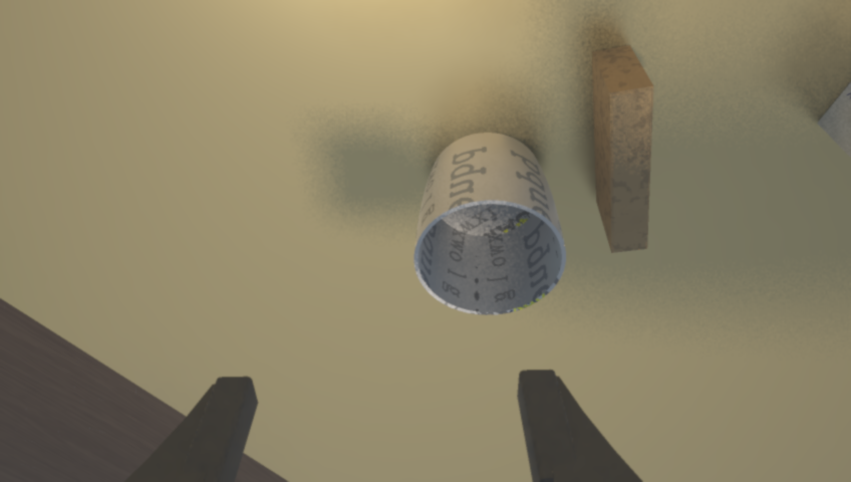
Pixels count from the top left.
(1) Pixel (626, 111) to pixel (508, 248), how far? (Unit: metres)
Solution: Roughly 0.078 metres.
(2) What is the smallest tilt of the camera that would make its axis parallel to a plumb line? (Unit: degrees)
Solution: Roughly 39 degrees.
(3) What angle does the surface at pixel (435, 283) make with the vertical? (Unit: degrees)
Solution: Roughly 0 degrees.
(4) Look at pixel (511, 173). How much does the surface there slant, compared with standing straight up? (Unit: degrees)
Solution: Roughly 2 degrees.
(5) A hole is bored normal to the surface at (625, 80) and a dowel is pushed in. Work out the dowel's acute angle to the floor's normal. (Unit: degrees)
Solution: Roughly 90 degrees.
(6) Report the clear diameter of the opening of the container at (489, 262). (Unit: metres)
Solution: Roughly 0.049 metres.
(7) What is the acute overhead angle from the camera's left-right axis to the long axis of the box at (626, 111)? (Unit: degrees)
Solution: Roughly 78 degrees.
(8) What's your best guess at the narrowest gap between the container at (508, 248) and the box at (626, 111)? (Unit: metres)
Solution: Roughly 0.018 metres.
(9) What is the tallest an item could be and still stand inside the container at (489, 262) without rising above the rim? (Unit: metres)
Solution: Roughly 0.042 metres.
